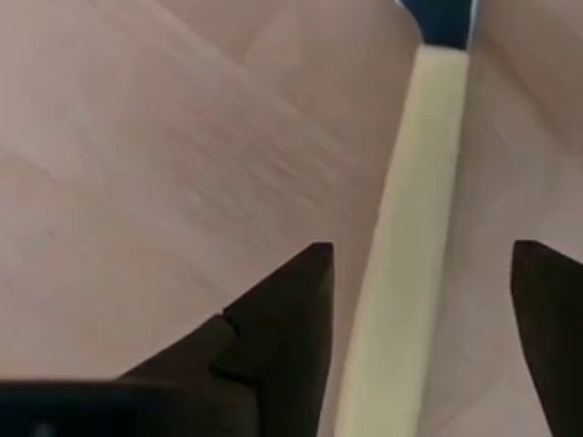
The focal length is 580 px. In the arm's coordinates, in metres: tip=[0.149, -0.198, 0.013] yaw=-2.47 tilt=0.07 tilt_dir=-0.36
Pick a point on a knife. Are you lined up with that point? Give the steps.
Knife: at (416, 199)
Where the gripper would land: (416, 232)
Error right in the image ≈ 0.000 m
Error up in the image ≈ 0.006 m
Image right, in the arm's axes = (cos(yaw), sin(yaw)) = (cos(-2.47), sin(-2.47)) = (-0.783, -0.622)
Image up, in the arm's axes = (-sin(yaw), cos(yaw)) = (0.622, -0.783)
Move = error right · image right + error up · image up = 0.000 · (-0.783, -0.622) + 0.006 · (0.622, -0.783) = (0.004, -0.005) m
Target = tip + move = (0.149, -0.198) + (0.004, -0.005) = (0.153, -0.203) m
Distance to move = √(0.004² + (-0.005)²) = 0.006 m
Lined up (within 0.02 m)? 0.006 < 0.02, so yes
